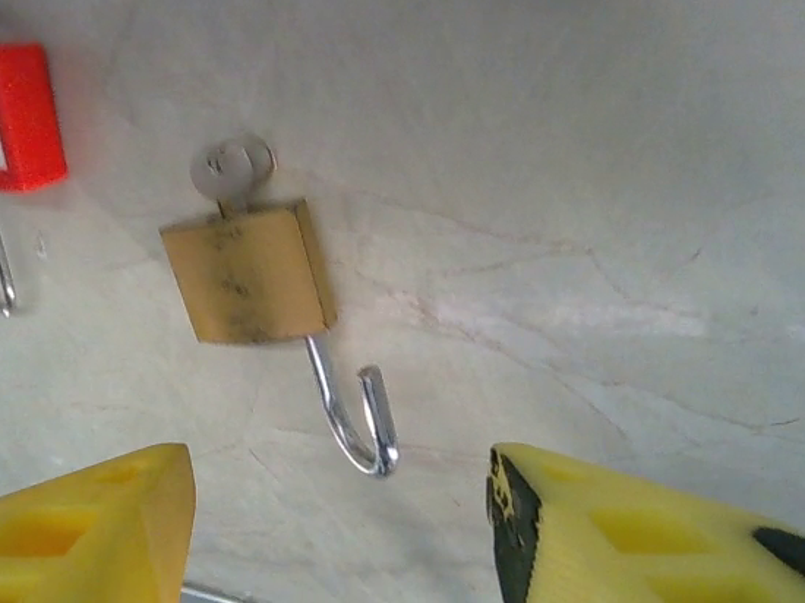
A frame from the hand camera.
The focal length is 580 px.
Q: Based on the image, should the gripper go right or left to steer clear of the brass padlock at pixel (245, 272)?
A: right
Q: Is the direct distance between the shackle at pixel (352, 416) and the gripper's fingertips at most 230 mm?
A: yes
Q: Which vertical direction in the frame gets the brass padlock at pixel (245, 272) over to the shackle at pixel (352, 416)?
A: down
